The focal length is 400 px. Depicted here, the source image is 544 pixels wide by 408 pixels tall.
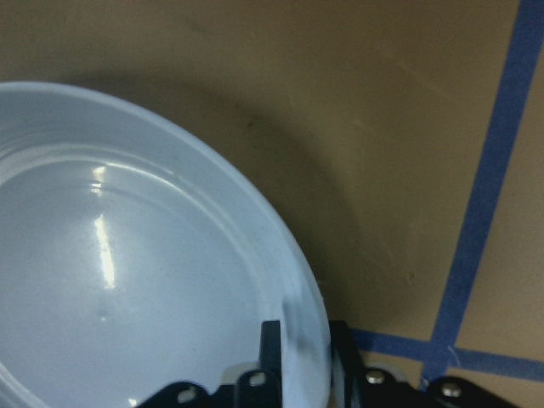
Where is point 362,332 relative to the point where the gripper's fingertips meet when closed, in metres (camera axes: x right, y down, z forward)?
(0.025, -0.004, 0.003)

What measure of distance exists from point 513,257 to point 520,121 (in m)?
0.050

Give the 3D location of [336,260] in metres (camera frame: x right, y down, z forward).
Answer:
(0.025, 0.022, 0.156)

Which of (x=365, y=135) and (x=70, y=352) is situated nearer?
(x=365, y=135)

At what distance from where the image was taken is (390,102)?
0.136 metres

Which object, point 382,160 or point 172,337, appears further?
point 172,337

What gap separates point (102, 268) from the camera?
0.538ft

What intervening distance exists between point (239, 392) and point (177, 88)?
104mm

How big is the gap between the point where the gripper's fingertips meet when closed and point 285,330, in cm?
1.0

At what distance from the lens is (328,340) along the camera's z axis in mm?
150

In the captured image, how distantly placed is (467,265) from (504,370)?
5.0cm

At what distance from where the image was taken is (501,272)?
14.8cm

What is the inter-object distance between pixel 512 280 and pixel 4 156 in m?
0.199

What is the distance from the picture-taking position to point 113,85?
14.7cm

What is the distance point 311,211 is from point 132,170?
7.0cm

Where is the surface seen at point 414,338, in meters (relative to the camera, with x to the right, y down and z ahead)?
(0.057, 0.055, 0.161)

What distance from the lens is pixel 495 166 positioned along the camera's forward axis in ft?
0.452

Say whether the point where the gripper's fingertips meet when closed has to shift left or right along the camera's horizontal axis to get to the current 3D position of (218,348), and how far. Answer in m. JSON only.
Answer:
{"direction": "left", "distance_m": 0.035}

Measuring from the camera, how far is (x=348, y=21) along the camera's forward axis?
0.428 ft

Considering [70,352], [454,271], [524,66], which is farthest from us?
[70,352]

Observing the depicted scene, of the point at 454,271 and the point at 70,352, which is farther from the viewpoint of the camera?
the point at 70,352

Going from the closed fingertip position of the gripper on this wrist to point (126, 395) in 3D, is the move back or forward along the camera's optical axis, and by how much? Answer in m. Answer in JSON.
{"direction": "forward", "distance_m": 0.021}

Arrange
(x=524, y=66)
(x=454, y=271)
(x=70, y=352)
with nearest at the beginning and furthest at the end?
1. (x=524, y=66)
2. (x=454, y=271)
3. (x=70, y=352)

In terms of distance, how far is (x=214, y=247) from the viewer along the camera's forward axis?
156mm

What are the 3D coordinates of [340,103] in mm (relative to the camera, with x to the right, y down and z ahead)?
(23, -35, 138)

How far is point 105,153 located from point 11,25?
5.9 cm

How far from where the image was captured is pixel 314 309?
0.148m
